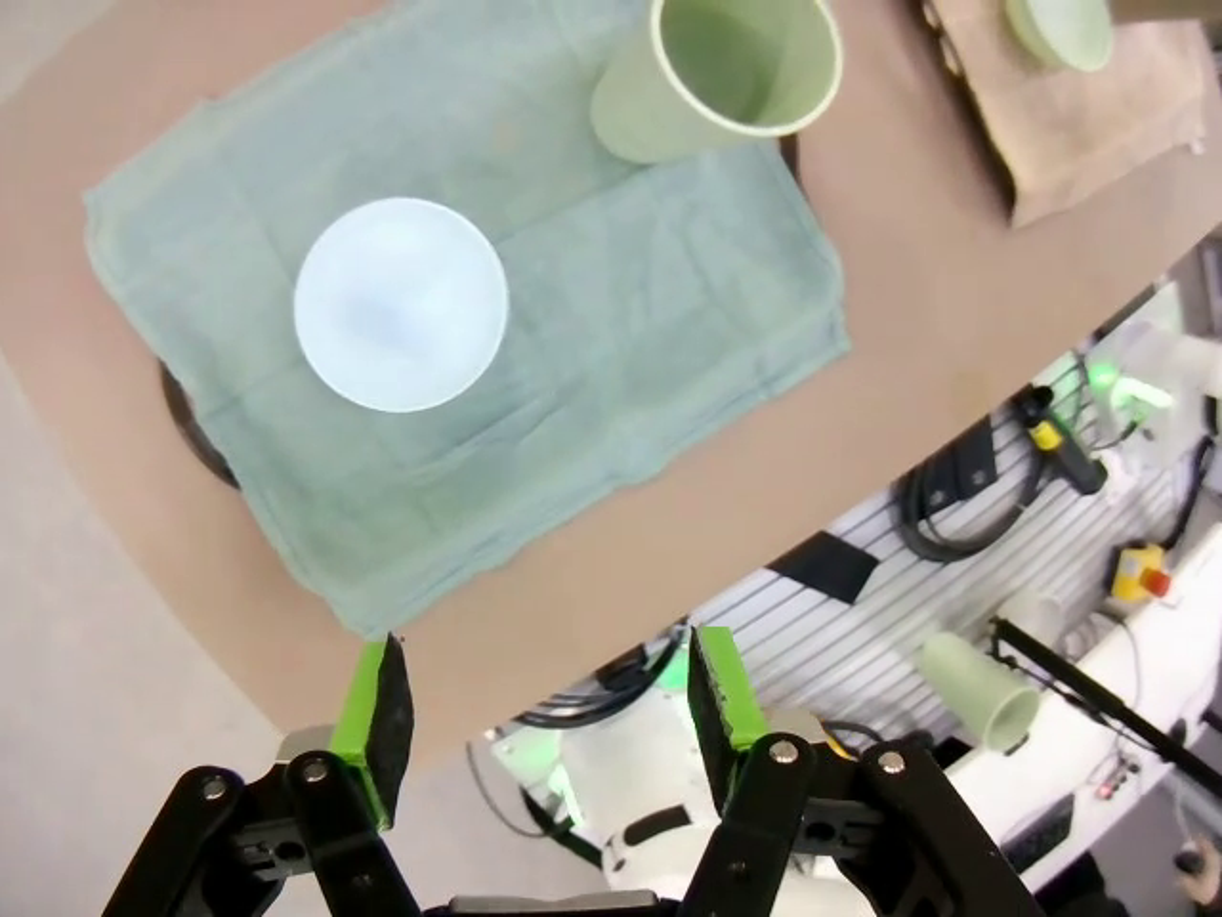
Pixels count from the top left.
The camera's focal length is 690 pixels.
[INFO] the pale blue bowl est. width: 4.6 inches.
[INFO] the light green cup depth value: 13.0 inches.
